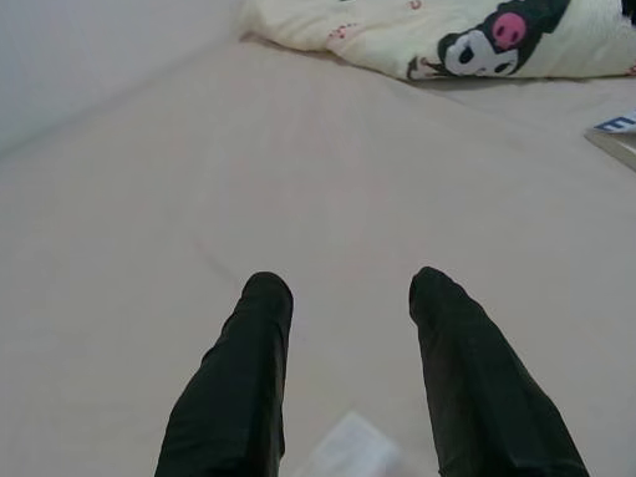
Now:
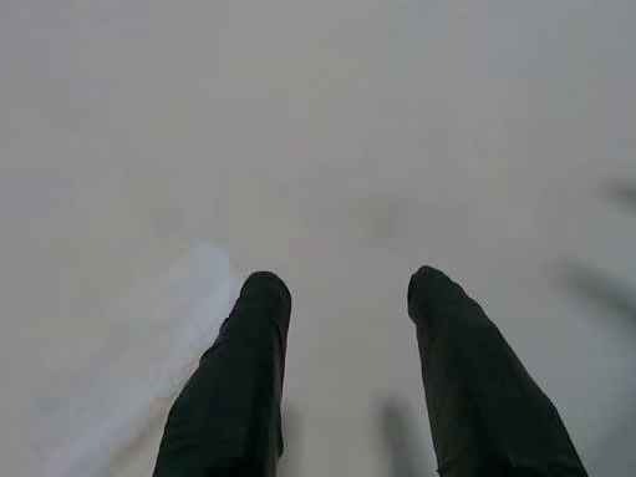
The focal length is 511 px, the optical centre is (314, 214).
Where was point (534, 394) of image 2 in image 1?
on the gripper
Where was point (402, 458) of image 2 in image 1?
out of view
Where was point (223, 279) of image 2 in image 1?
[346, 420]
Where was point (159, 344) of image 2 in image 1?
[315, 461]
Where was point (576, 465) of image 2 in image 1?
on the gripper
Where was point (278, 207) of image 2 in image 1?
[373, 371]
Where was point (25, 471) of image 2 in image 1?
out of view
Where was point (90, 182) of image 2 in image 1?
hidden
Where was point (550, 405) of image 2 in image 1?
on the gripper
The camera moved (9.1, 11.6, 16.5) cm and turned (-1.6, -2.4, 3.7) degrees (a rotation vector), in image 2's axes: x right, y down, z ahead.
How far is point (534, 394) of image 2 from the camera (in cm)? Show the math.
Match in image 1: it moves with the camera, so can't triangulate
Depth ≈ 6.8 cm
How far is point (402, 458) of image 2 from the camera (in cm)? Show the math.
Match in image 1: out of view, so can't triangulate
Depth ≈ 15.7 cm
